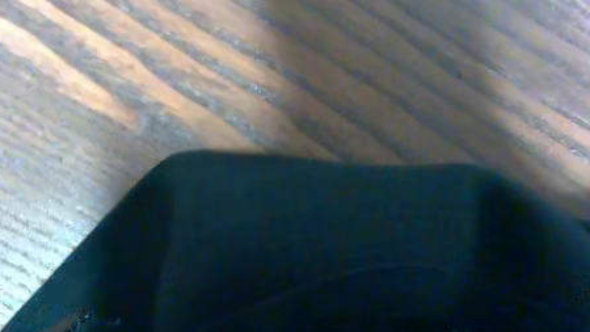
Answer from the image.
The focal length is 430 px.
Operator: Distance of the surface at (30, 99) from the lens?
Robot: Approximately 4.6 in.
Operator: the depth at the surface at (492, 71)?
Robot: Roughly 5.6 in.
Operator: the surface at (559, 331) further from lens than the surface at (538, 103)
Robot: No
Operator: What depth does the camera see the surface at (363, 238) at?
Robot: The surface at (363, 238) sits about 4.6 in away.
